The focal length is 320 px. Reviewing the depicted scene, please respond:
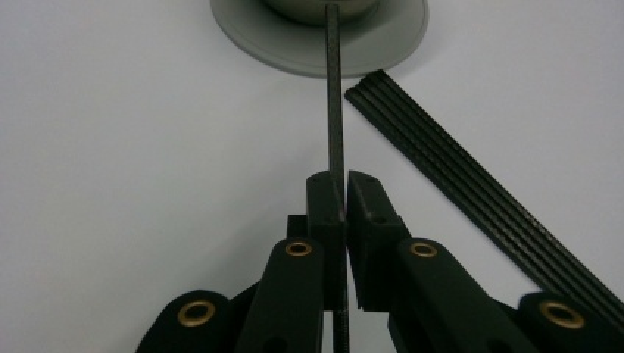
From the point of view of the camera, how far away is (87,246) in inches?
5.77

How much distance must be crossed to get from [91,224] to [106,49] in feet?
0.37

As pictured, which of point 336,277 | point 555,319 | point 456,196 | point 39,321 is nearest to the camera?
point 555,319

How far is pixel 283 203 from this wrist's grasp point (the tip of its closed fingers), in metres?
0.06

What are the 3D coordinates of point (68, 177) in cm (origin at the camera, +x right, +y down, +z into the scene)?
(-12.2, 0.0, 15.9)

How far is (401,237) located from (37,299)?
156 millimetres

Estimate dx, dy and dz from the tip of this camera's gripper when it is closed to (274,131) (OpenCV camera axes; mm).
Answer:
(-31, -33, 68)

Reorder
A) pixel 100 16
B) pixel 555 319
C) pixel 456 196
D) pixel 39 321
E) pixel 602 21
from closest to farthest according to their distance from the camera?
pixel 555 319 < pixel 39 321 < pixel 456 196 < pixel 100 16 < pixel 602 21

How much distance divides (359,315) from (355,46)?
0.533ft

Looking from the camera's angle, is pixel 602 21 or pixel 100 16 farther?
pixel 602 21

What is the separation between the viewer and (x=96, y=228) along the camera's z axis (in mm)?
150

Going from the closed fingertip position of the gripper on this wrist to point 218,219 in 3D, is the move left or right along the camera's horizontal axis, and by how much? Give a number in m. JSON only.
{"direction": "left", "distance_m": 0.056}

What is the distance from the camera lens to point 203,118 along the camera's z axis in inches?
7.10

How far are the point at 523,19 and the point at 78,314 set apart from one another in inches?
13.40

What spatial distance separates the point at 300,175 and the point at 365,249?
9.7 cm

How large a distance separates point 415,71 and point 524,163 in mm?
88

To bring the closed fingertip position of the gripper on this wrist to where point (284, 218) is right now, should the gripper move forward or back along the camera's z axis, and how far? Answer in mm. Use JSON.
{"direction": "forward", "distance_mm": 47}

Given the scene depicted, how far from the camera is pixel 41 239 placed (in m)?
0.15

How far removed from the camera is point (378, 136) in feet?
0.61

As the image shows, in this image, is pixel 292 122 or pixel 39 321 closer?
pixel 39 321

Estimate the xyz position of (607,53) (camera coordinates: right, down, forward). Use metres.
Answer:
(0.225, -0.094, 0.243)

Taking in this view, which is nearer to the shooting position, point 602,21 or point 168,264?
point 168,264

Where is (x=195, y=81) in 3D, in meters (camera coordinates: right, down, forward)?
(-0.070, -0.057, 0.191)

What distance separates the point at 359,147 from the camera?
0.597 feet

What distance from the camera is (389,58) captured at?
0.686 ft

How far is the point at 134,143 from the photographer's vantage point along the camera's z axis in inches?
6.70

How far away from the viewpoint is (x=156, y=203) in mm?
158
